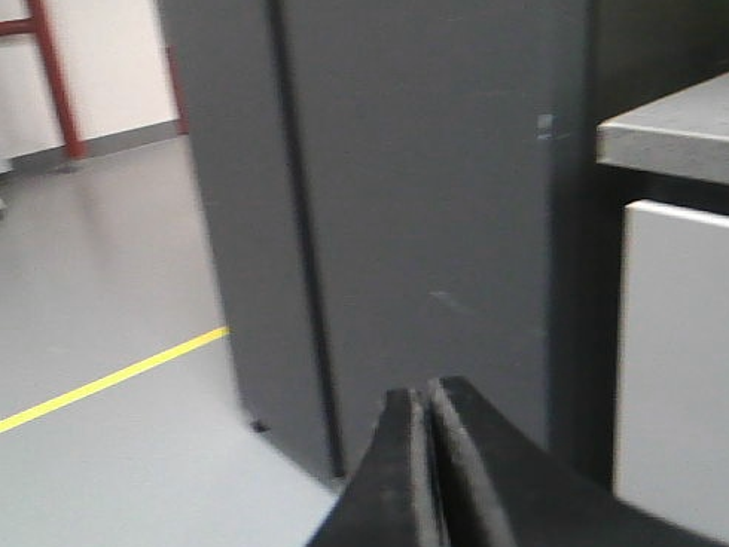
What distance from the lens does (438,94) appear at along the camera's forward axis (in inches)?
34.48

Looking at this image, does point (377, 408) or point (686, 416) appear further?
point (377, 408)

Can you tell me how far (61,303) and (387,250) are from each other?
1.794 m

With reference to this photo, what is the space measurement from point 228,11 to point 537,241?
0.661 m

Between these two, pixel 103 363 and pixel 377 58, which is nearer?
pixel 377 58

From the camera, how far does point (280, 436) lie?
1557mm

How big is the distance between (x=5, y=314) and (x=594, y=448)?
2.155 meters

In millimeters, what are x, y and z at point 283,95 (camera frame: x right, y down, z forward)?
(-125, -275, 1135)

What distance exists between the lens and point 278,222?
1.278m

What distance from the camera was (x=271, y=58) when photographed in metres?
1.117

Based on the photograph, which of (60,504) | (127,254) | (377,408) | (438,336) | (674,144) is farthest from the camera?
(127,254)

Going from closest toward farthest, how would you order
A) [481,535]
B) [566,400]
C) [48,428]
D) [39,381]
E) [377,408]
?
[481,535] < [566,400] < [377,408] < [48,428] < [39,381]

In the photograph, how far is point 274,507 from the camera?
147.1 cm

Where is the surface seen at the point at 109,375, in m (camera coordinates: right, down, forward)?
(-0.698, 0.279, 2.018)

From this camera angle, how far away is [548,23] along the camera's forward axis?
0.722m

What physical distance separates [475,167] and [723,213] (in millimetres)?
291

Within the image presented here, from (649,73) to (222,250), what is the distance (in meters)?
0.928

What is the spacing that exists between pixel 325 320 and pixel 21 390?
1156mm

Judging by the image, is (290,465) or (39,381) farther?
(39,381)

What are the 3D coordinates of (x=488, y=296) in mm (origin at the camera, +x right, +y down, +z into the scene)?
(154, 28, 912)

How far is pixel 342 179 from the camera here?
3.565 ft

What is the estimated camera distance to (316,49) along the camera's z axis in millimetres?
1033

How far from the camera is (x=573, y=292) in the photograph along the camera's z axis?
0.820 m
